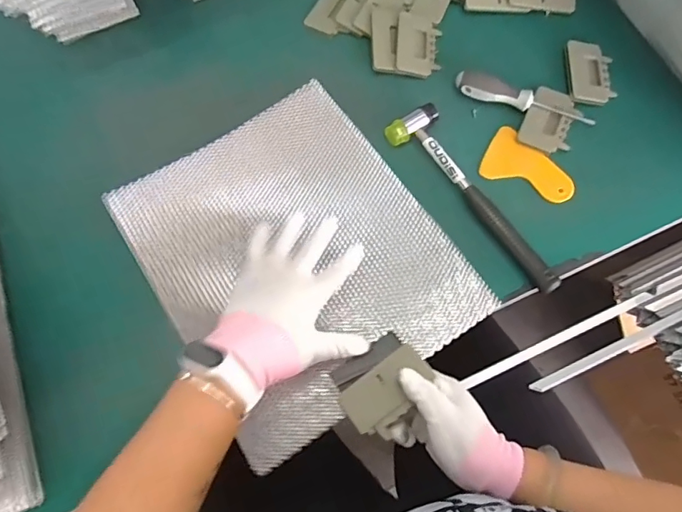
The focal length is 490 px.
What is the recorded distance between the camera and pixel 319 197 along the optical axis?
1.674 feet

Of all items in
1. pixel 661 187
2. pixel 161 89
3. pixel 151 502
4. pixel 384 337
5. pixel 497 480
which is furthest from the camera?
pixel 161 89

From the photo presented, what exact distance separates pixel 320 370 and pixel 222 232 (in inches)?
7.02

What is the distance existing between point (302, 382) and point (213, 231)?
0.184 metres

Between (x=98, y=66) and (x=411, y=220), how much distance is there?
0.432 meters

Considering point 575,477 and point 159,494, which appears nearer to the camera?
point 159,494

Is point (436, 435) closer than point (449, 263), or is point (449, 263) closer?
point (436, 435)

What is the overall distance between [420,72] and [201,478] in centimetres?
48.5

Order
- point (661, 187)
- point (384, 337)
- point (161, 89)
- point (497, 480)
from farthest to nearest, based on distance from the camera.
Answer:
point (161, 89)
point (661, 187)
point (384, 337)
point (497, 480)

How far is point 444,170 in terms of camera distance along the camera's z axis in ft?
1.748

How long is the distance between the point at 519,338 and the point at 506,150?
2.511 ft

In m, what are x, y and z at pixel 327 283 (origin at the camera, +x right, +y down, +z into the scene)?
(-0.013, 0.027, 0.479)

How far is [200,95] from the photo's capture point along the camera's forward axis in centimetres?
61.6

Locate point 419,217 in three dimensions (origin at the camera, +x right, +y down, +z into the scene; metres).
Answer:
(0.081, -0.041, 0.512)

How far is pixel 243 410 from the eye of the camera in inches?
15.16

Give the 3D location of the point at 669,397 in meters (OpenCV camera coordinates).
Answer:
(0.517, 0.222, 0.774)

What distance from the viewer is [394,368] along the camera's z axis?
1.499 ft

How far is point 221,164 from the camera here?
54.3cm

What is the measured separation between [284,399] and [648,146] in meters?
0.477

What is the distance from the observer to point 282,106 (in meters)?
0.566

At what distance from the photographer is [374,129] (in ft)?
1.852

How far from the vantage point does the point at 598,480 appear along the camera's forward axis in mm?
415
